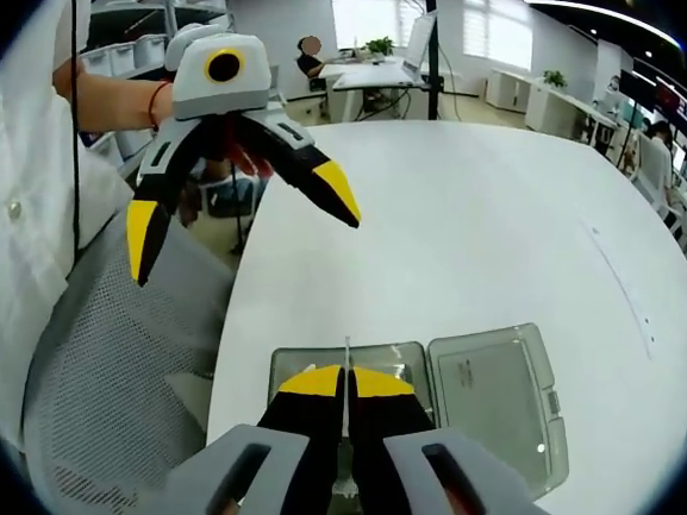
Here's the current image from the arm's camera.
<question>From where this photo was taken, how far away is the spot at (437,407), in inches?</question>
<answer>5.7 inches</answer>
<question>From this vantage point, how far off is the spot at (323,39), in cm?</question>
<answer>313.1 centimetres</answer>
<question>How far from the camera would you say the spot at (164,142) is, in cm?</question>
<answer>13.1 centimetres</answer>
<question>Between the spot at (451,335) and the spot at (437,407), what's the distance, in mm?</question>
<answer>87 millimetres</answer>
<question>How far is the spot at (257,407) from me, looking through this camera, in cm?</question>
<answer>18.7 centimetres</answer>
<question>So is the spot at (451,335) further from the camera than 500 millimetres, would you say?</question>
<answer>no</answer>
